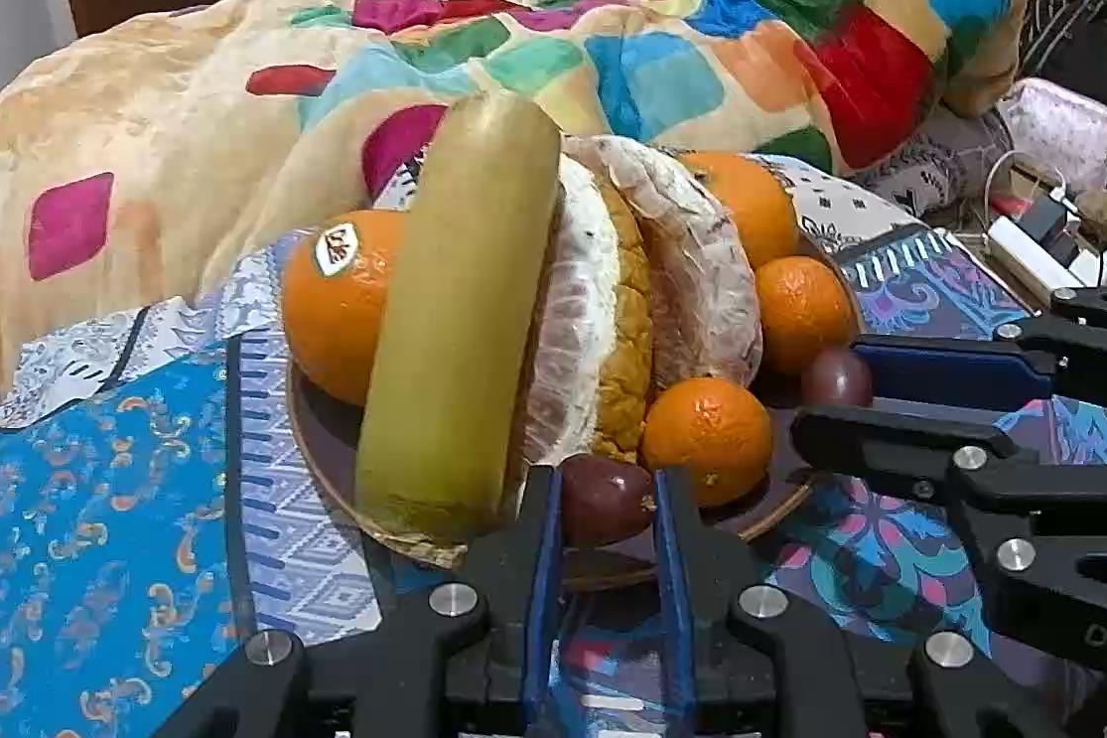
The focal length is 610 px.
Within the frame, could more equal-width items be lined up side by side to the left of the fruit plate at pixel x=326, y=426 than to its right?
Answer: no
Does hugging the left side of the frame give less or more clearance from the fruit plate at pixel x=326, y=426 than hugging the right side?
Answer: less
